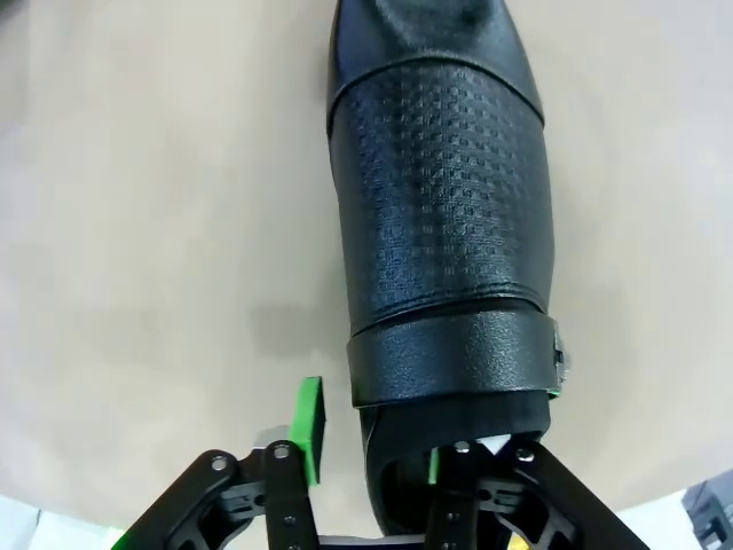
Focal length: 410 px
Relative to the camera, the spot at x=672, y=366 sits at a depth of 22 centimetres.
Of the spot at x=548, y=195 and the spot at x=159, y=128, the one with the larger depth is the spot at x=159, y=128.
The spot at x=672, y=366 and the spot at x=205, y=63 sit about 32 centimetres from each other.
